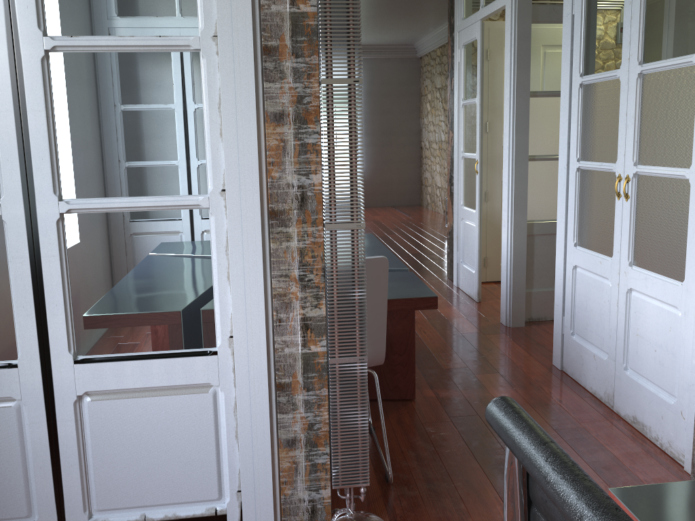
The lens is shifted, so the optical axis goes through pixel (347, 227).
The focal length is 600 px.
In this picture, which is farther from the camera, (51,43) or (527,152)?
(527,152)

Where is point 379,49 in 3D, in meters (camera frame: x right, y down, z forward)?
(0.59, -3.28, 11.09)

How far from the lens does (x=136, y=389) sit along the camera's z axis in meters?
1.74

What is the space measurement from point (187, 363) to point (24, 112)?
813 mm

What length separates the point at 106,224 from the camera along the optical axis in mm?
1672

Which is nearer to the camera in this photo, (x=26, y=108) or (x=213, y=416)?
(x=26, y=108)

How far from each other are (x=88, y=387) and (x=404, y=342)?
65.5 inches

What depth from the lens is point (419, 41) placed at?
420 inches

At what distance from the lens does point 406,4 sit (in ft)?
25.2

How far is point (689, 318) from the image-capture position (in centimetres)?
233

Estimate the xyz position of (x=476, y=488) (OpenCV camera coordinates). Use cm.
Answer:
(49, 100, 229)

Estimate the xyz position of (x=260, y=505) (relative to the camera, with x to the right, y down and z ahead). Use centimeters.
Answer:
(-26, 84, 182)

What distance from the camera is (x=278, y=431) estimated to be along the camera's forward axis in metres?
1.78

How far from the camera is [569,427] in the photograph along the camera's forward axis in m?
2.75

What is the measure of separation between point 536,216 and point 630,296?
59.8 inches

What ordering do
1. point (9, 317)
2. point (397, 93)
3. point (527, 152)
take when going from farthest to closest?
point (397, 93) > point (527, 152) > point (9, 317)

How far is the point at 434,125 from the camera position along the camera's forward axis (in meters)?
10.5

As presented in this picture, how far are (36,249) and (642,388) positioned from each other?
2463mm

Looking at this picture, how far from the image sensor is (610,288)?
290 cm

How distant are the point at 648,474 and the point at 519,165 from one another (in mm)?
2162

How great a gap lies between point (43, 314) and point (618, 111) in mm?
2496

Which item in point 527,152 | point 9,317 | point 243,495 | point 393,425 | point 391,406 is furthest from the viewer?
point 527,152

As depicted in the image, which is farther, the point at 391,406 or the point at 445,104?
the point at 445,104
